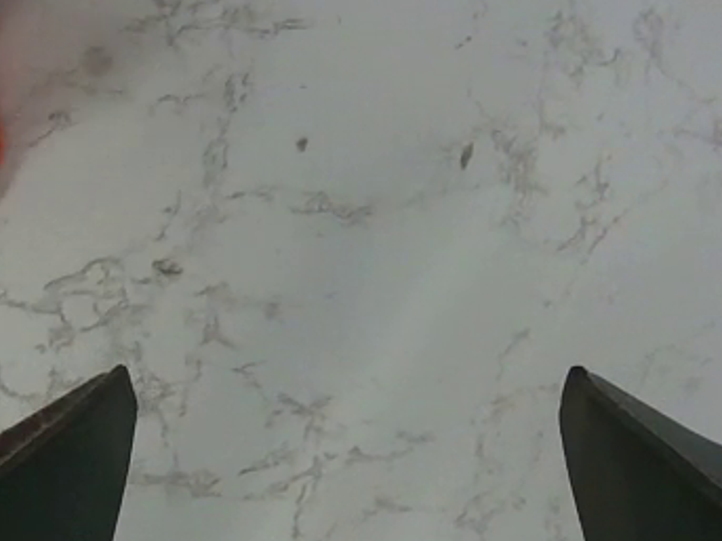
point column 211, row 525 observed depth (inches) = 14.5
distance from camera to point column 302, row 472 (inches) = 14.9
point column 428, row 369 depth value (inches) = 15.5
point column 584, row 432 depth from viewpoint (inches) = 5.5
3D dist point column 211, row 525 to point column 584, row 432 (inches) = 10.5
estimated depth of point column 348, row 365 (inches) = 15.1
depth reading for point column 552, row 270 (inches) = 16.1
